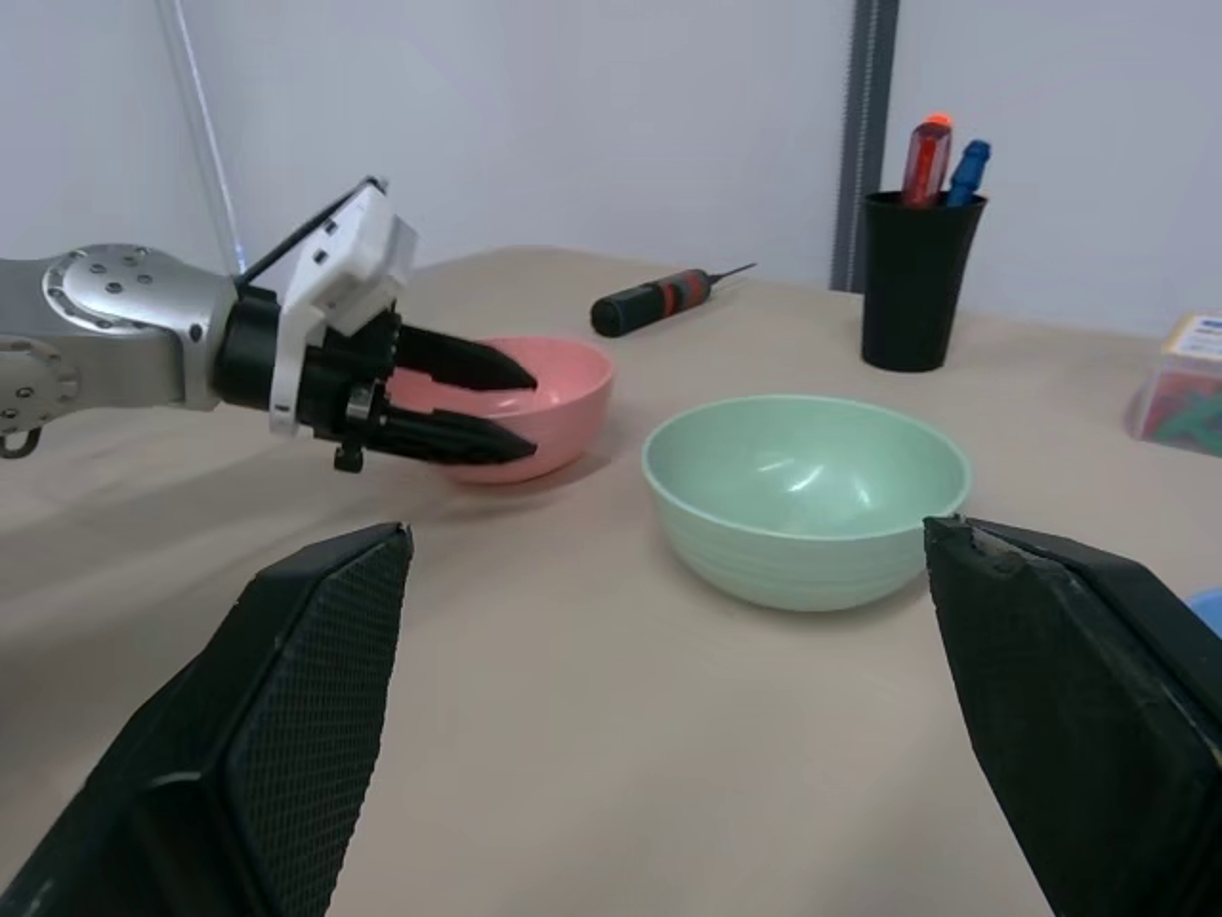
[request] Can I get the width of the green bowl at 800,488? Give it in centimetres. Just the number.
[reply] 11.4
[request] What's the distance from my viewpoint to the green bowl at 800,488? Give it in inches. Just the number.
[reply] 13.8
